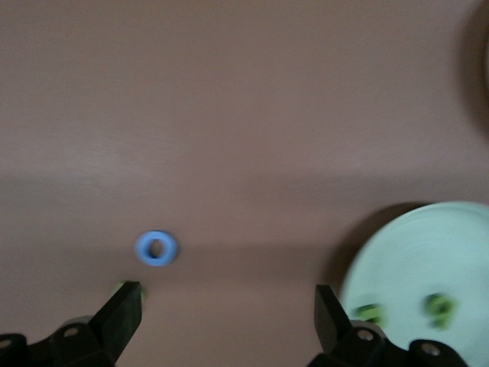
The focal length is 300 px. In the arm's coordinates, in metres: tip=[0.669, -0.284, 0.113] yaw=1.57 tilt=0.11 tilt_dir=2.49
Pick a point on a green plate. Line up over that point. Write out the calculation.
Green plate: at (416, 280)
Going straight down, the gripper lands at: (228, 251)
Offset right in the picture ≈ 0.186 m
Offset up in the picture ≈ -0.035 m
Picture right, in the arm's axes = (cos(yaw), sin(yaw)) = (cos(1.57), sin(1.57)) = (0.001, 1.000)
Picture up, in the arm's axes = (-sin(yaw), cos(yaw)) = (-1.000, 0.001)
Move = offset right × picture right + offset up × picture up = 0.186 × (0.001, 1.000) + (-0.035) × (-1.000, 0.001) = (0.035, 0.186) m
New position = tip + move = (0.669, -0.284) + (0.035, 0.186) = (0.704, -0.098) m
Length of the move = √(0.035² + 0.186²) = 0.189 m
Lined up before the move (within 0.02 m)? 0.189 ≥ 0.02, so no
